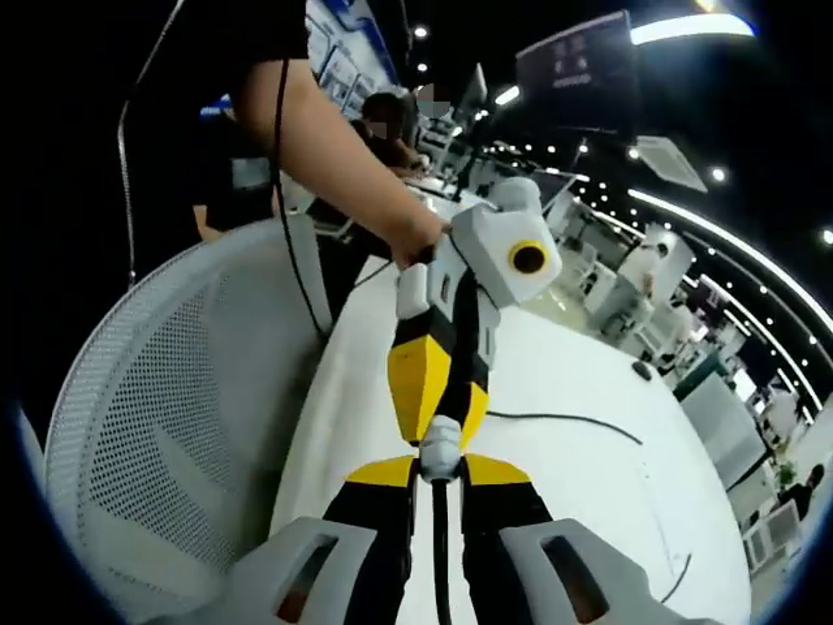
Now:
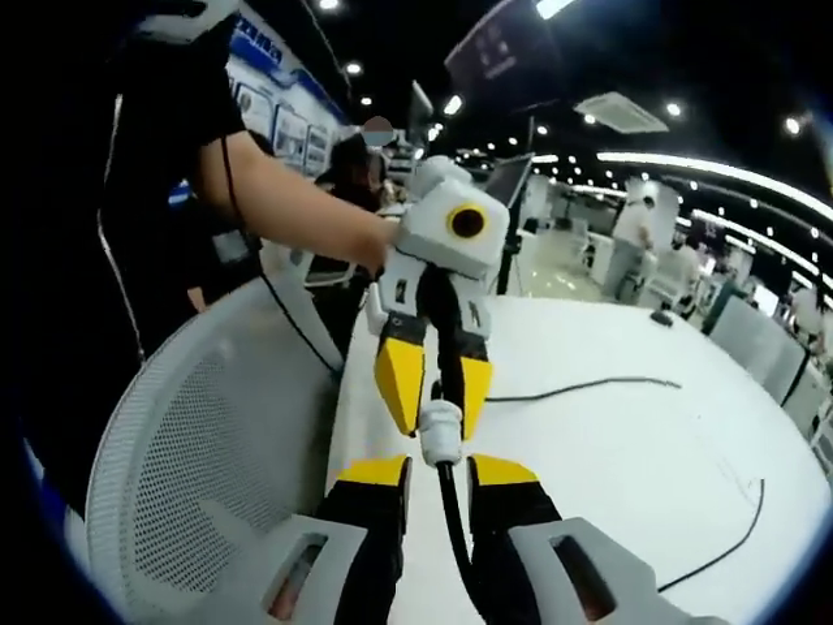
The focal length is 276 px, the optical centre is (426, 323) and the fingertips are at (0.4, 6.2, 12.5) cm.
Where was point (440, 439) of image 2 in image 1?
[442, 457]
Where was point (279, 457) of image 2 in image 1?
[247, 411]
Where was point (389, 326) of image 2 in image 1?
[430, 321]
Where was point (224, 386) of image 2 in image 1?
[210, 328]
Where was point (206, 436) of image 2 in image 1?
[179, 377]
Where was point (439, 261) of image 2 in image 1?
[480, 274]
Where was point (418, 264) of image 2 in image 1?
[456, 266]
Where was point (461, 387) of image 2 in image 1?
[465, 409]
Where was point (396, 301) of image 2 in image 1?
[440, 297]
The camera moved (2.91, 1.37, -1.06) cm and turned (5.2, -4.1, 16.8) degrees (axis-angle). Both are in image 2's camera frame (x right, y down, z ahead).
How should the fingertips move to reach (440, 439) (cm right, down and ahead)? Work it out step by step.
In image 1: (442, 457)
Lens distortion: too large to triangulate
Depth ≈ 11.1 cm
Right of the camera ≈ 0.6 cm
Down from the camera ≈ 5.0 cm
Offset = (right, down, depth) - fingertips = (0.6, 5.0, 11.1) - (0.4, 6.2, 12.5) = (0.2, -1.2, -1.4) cm
Between the fingers? maybe
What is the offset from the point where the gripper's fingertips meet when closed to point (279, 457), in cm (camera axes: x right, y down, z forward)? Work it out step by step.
In image 1: (247, 411)
Lens distortion: too large to triangulate
Depth ≈ 21.7 cm
Right of the camera ≈ -14.3 cm
Down from the camera ≈ 13.0 cm
Offset = (right, down, depth) - fingertips = (-14.3, 13.0, 21.7) - (0.4, 6.2, 12.5) = (-14.7, 6.8, 9.2) cm
Between the fingers? no
